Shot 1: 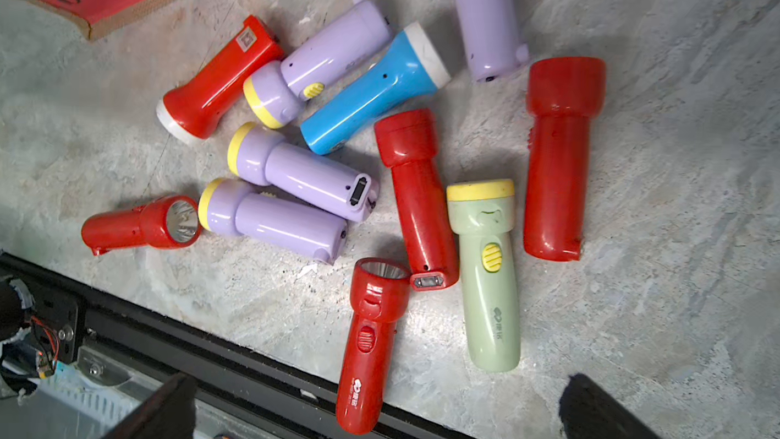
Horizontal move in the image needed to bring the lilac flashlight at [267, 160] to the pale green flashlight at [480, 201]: right.
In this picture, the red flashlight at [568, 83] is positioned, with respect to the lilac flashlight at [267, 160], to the right.
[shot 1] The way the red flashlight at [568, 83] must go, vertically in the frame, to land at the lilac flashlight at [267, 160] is down.
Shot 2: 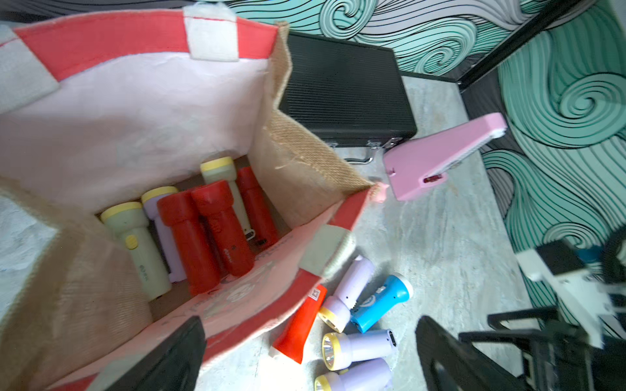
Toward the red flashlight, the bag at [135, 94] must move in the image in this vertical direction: down.
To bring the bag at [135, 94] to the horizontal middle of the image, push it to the right.
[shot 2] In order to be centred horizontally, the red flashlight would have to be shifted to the right.
